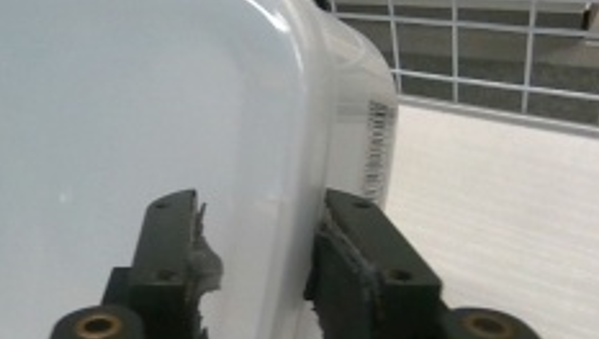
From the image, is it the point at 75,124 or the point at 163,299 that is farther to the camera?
the point at 75,124

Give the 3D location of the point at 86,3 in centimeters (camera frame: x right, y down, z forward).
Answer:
(-5.5, -4.3, 14.0)

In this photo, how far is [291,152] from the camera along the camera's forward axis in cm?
10.1

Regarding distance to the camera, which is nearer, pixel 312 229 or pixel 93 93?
pixel 312 229

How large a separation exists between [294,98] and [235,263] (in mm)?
34

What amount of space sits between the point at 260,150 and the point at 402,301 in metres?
0.04

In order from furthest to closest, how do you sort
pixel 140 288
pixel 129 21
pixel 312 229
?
pixel 129 21 → pixel 312 229 → pixel 140 288

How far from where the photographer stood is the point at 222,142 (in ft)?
0.37

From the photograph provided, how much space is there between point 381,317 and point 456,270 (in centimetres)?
12.0

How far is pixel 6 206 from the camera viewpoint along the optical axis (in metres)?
0.16

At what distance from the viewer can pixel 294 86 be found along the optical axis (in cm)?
10.1

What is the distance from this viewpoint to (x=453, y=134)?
0.775 feet

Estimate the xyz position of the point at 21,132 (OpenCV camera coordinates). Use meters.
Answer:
(-0.083, -0.012, 0.158)

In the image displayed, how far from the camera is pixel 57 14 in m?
0.15

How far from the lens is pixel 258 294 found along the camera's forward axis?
0.348ft

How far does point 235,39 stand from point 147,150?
0.04m

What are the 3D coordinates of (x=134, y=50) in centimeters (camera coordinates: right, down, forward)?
(-3.9, -2.8, 13.0)

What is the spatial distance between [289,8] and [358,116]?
3.7cm

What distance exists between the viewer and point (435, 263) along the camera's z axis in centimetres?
19.4

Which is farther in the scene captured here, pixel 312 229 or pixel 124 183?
pixel 124 183

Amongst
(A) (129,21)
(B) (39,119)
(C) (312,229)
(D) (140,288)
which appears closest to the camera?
(D) (140,288)

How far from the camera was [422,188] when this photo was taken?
220 mm
